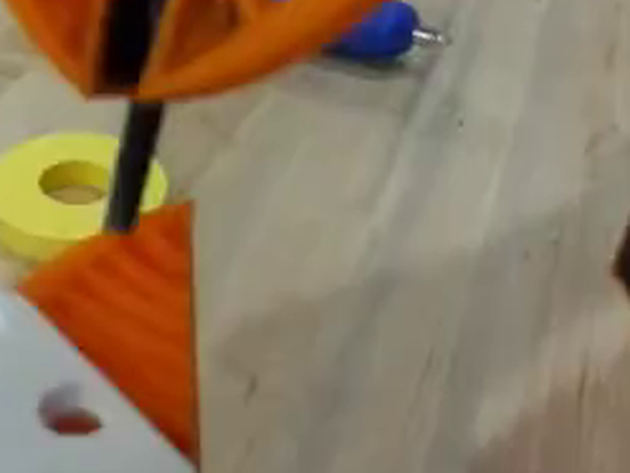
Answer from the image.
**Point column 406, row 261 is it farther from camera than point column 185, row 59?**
Yes.

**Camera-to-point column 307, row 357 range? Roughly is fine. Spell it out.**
Sixteen inches.

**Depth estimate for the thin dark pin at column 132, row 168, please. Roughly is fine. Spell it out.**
Five inches.

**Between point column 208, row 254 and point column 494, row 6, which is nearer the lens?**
Point column 208, row 254.

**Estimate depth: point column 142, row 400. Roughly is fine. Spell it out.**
Four inches.

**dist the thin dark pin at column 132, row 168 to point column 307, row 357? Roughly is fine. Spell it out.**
Eleven inches.

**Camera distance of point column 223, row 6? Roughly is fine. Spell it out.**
Five inches.

